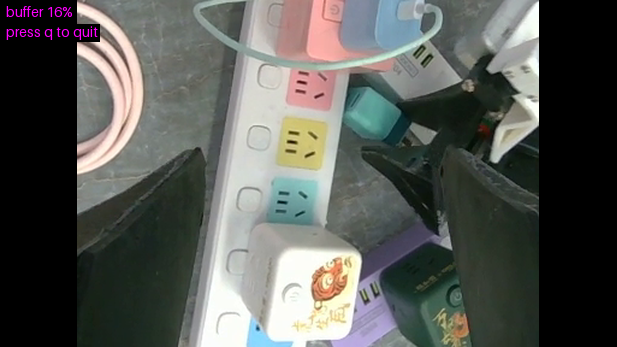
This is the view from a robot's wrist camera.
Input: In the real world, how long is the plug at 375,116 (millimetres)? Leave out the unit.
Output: 51
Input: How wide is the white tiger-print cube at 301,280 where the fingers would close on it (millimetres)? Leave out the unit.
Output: 72
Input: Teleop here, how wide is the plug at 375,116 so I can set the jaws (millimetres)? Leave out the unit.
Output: 34
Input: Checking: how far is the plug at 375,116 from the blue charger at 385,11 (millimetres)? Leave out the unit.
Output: 122
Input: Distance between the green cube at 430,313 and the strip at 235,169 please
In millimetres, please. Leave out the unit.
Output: 159
